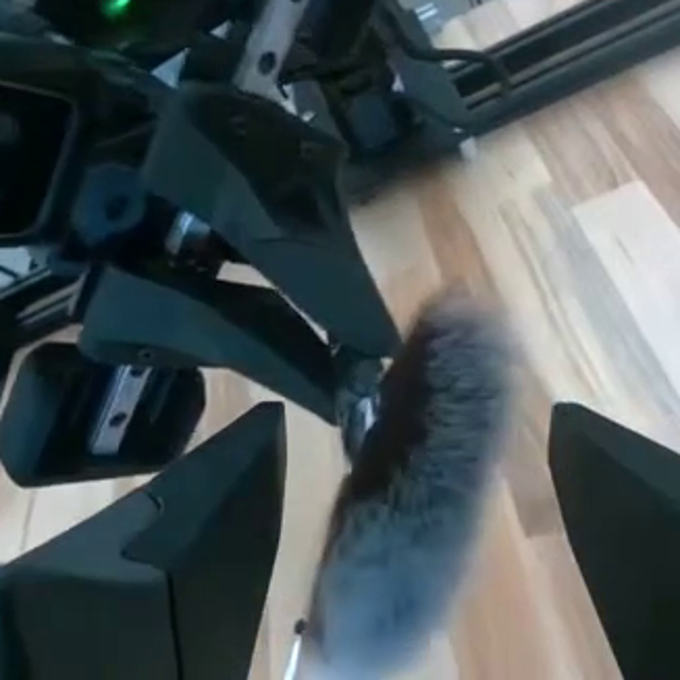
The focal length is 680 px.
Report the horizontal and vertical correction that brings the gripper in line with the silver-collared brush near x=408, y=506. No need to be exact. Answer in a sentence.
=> You'd go 2 millimeters left and 8 millimeters down.
